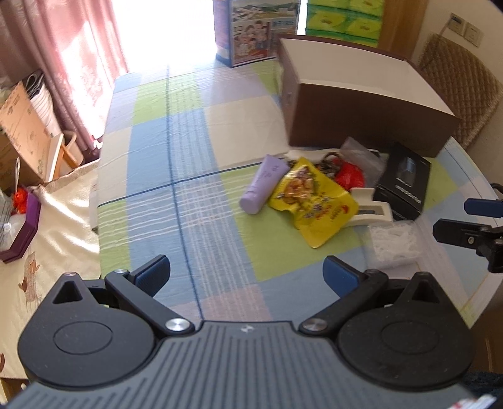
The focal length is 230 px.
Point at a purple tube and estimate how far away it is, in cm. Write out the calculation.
Pixel: (264, 183)
Edge pixels: (253, 176), (273, 190)
Apparent size = sqrt((273 - 253)**2 + (190 - 176)**2) = 24 px
True size ~ 3.2 cm
Distance = focal length * true size / apparent size = 230 * 3.2 / 24 = 30.7 cm
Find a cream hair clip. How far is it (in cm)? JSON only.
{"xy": [370, 210], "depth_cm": 28.9}
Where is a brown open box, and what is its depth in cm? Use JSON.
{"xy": [361, 123], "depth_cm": 32.5}
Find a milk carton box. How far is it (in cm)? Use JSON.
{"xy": [252, 32], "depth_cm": 47.2}
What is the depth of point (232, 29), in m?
0.44
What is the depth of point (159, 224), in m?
0.30
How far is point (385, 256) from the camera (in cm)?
24.8
